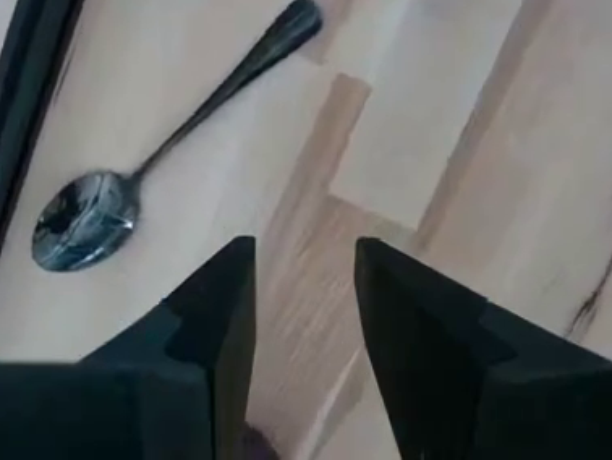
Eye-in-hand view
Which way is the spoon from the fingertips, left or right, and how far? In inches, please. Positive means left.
2.1

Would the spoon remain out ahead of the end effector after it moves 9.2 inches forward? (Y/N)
N

